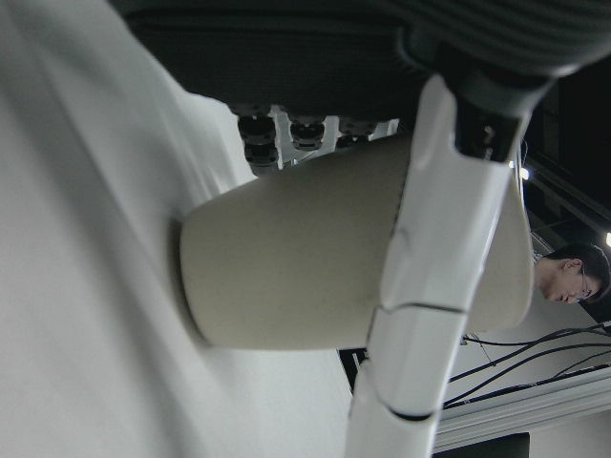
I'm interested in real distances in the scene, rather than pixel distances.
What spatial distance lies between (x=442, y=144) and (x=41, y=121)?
0.289 feet

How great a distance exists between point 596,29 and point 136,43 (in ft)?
0.547

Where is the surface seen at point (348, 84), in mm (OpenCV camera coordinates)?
(8, -29, 88)

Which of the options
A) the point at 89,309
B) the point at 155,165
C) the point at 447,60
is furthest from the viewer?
the point at 155,165

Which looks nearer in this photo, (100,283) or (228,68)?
(228,68)

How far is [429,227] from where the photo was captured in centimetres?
7.9

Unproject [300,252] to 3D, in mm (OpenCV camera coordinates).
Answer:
(-2, 7, 118)

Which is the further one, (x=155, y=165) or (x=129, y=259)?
(x=155, y=165)

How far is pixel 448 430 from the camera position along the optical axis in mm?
719

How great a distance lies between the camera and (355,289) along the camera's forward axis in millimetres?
115

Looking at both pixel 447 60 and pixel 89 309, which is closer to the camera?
pixel 447 60

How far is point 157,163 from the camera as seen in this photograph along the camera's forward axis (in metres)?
0.162

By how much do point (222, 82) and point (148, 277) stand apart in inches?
2.62

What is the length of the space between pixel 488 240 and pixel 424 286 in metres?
0.014

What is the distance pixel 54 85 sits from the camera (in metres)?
0.110

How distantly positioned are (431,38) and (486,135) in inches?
0.71

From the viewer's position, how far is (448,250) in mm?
79

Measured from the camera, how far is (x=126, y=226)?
0.414 ft

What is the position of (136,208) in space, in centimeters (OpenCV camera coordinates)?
(-5.2, -0.6, 13.6)

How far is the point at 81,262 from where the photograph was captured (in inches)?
3.97

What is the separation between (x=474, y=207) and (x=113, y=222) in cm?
9.2

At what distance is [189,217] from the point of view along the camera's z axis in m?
0.146

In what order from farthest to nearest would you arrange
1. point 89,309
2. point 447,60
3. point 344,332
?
point 344,332 → point 89,309 → point 447,60
